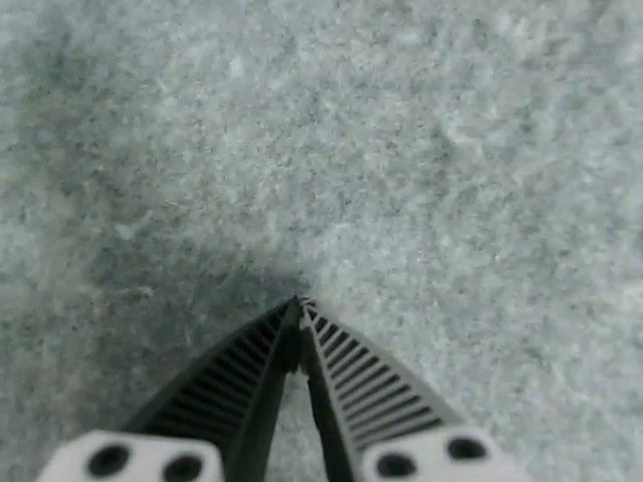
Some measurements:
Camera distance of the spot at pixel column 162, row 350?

roughly 13.5cm

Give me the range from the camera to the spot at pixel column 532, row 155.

roughly 12.7cm

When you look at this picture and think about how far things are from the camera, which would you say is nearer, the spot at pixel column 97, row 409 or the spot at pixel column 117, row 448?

the spot at pixel column 117, row 448

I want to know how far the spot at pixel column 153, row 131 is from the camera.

roughly 14.1cm

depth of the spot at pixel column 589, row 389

roughly 12.1cm

